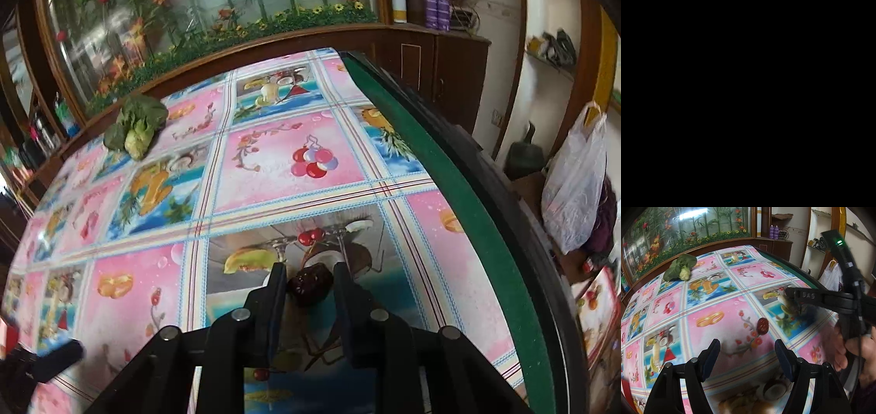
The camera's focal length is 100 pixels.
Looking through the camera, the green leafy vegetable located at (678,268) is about two hundred thirty-two millimetres away.
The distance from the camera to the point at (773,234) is nine hundred forty-eight millimetres.
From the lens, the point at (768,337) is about one hundred forty-four millimetres away.
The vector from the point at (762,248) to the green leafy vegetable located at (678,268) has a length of one thousand two hundred fifteen millimetres.
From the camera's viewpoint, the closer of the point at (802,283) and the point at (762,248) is the point at (802,283).
